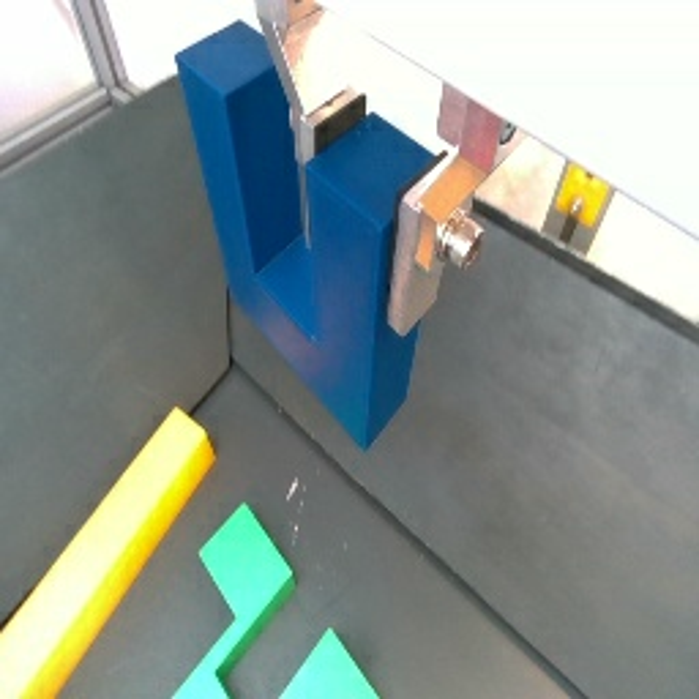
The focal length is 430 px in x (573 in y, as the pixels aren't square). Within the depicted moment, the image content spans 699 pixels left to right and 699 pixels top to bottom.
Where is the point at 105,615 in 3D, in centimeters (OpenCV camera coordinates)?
(-18.4, 15.4, 33.0)

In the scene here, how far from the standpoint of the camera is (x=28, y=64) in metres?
0.69

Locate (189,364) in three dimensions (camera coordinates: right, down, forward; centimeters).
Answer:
(-14.8, 0.9, 41.6)

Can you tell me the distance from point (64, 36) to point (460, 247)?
0.89 meters

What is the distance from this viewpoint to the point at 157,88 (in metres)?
0.40

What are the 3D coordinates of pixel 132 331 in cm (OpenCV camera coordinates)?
(-18.9, -1.4, 38.4)

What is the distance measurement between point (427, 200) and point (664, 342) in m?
0.26

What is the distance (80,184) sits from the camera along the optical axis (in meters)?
0.36

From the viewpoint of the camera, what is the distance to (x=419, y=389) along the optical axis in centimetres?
35.6

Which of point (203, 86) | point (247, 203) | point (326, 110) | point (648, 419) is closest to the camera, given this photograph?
point (326, 110)

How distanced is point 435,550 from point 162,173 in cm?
35.5

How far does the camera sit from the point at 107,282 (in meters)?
0.37

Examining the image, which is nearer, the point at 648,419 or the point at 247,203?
the point at 247,203

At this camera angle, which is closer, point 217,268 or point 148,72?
point 217,268

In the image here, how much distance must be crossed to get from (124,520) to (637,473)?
37.8cm

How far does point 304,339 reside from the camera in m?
0.19

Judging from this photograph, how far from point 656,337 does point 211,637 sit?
360 millimetres

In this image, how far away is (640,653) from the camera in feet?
0.95

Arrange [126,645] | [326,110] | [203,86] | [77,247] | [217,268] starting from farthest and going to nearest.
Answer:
[217,268] > [77,247] > [126,645] > [203,86] > [326,110]

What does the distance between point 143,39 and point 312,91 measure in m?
0.70

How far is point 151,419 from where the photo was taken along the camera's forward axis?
15.50 inches

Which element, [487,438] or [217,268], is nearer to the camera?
[487,438]

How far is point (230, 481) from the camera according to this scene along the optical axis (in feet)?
1.28
